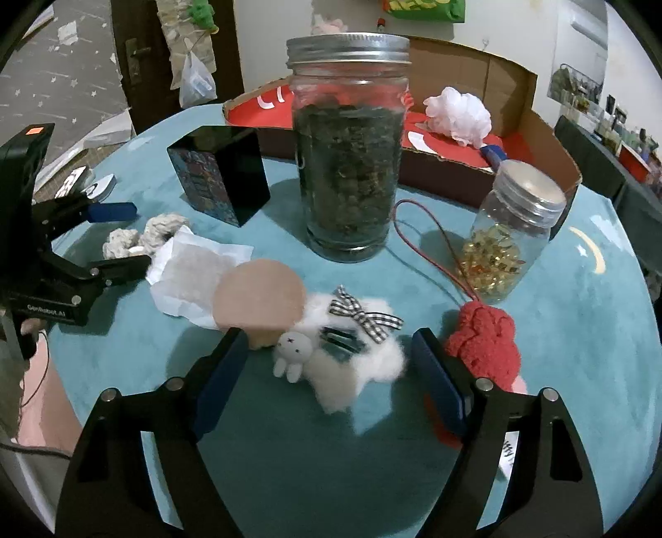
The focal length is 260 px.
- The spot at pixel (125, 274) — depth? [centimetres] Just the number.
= 13.4
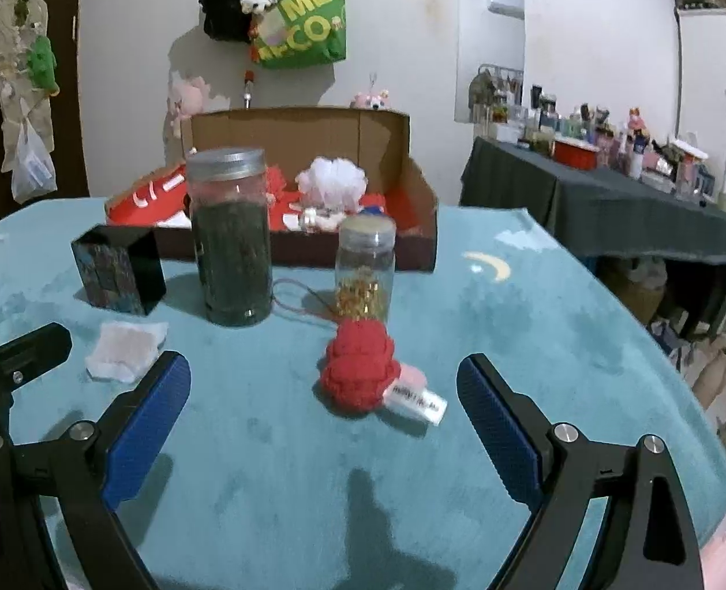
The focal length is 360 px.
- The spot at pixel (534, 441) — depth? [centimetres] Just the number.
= 7.1
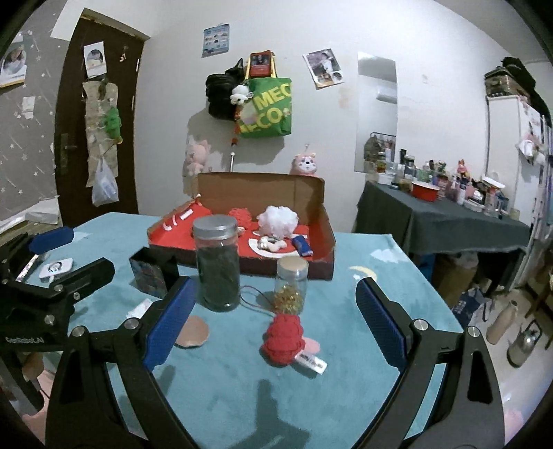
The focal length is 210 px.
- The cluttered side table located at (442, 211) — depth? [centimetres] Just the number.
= 74.5
